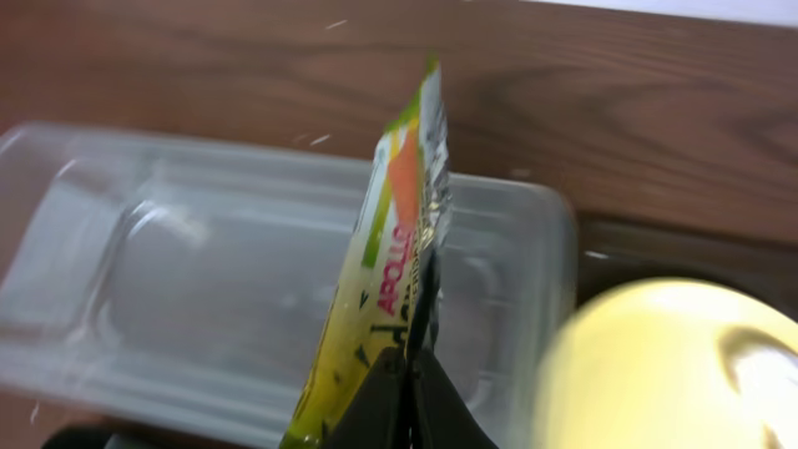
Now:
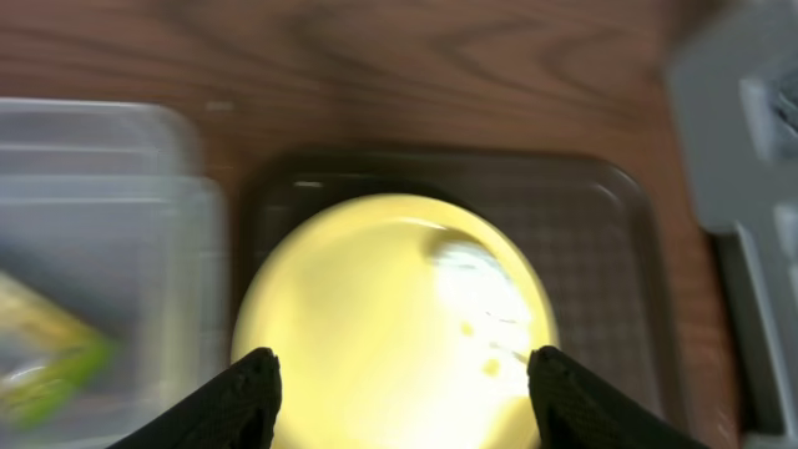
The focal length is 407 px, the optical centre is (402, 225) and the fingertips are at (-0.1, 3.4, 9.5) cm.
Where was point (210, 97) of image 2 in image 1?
[510, 165]
